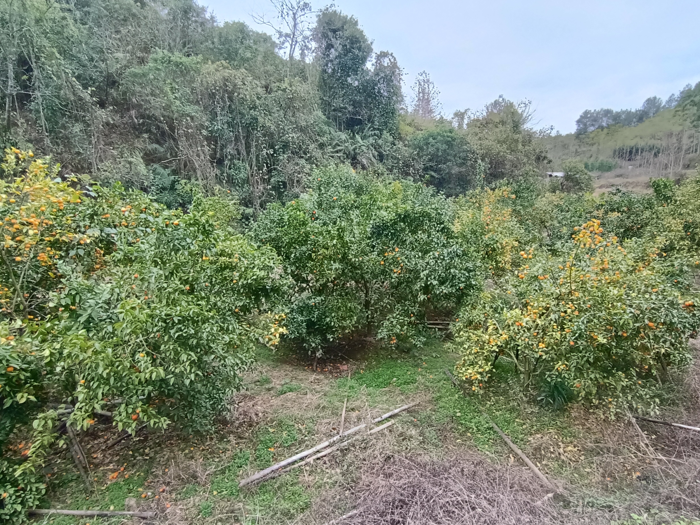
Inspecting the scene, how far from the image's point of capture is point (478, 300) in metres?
5.34

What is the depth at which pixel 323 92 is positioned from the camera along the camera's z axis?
18987 mm

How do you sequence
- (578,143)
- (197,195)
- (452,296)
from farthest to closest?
(578,143), (452,296), (197,195)

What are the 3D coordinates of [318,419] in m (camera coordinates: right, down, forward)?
(-0.35, 1.91, 4.49)

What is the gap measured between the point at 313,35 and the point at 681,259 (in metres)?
19.1

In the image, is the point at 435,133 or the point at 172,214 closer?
the point at 172,214

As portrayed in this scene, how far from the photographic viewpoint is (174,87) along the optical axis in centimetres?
1385

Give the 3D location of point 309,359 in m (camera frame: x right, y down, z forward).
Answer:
(-0.65, 1.64, 6.31)

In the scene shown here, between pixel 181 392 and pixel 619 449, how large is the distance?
4370mm

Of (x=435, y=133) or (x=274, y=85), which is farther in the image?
(x=435, y=133)

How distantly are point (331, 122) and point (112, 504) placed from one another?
698 inches

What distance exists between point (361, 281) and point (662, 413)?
418cm

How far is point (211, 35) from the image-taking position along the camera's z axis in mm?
17196

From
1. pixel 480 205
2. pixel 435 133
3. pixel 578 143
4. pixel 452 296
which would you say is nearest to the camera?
pixel 452 296

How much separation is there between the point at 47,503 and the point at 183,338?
1.93m

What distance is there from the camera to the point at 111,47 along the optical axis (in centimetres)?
1383

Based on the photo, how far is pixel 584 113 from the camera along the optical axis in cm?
3529

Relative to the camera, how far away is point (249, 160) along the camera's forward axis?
49.0ft

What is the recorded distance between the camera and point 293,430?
169 inches

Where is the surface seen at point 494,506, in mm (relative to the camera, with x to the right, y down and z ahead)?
(1209, 2017, 2932)

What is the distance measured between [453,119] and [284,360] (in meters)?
24.5

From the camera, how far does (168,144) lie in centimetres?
1457

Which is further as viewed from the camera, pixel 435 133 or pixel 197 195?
pixel 435 133
